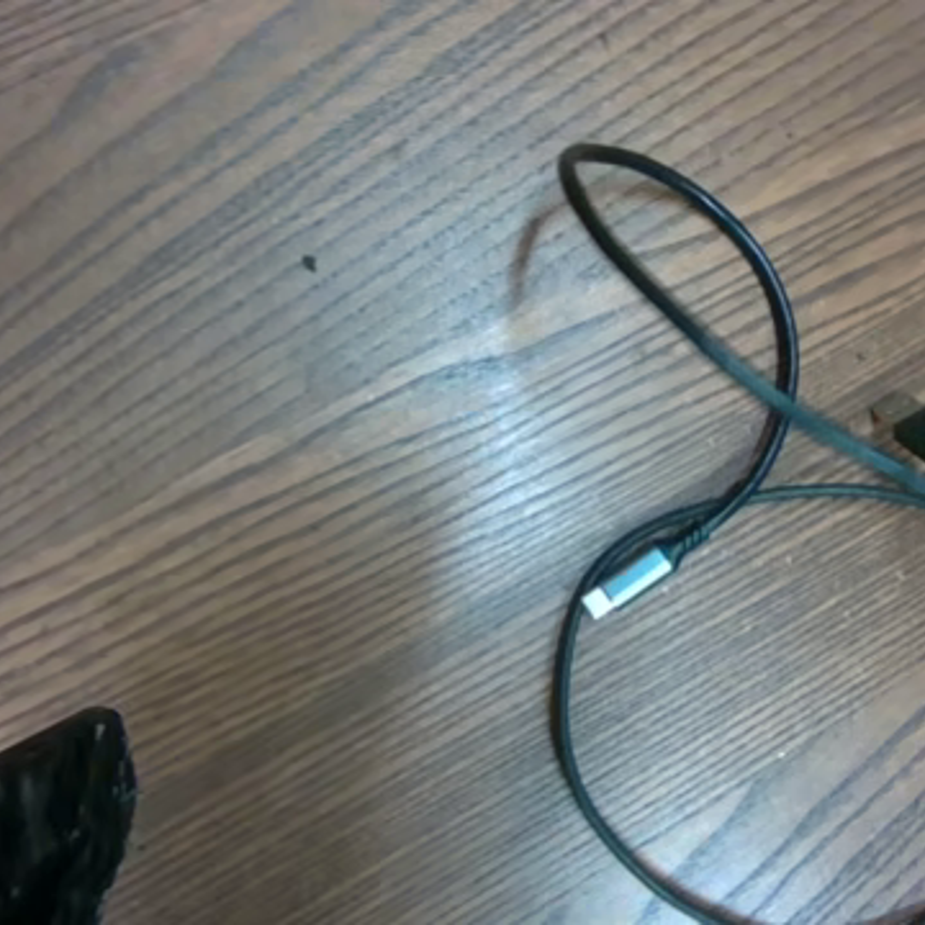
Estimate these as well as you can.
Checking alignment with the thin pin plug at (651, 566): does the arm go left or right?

right

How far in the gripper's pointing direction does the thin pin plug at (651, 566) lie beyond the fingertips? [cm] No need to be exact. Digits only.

14

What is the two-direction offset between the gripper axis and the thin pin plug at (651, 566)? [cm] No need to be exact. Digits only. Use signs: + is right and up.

3, -7

